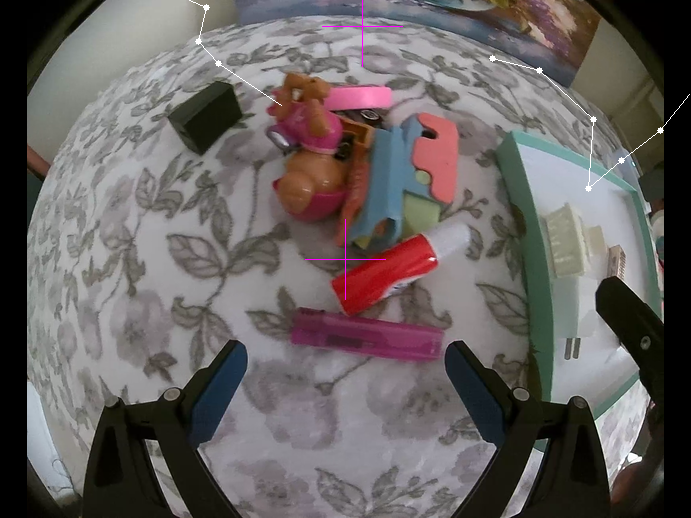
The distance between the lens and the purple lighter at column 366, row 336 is 12.2 cm.
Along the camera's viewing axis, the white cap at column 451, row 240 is 11.1 cm out.
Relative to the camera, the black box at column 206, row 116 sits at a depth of 13.1 cm.
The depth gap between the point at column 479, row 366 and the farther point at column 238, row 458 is 3.3 cm.
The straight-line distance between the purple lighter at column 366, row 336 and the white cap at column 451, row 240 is 6.4 cm.
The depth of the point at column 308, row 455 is 11.6 cm.
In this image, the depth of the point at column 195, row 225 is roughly 14.3 cm.
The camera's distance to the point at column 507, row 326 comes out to 13.1 cm.
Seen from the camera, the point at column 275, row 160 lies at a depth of 15.1 cm.
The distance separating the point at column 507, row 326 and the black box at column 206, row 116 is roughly 25.7 cm.
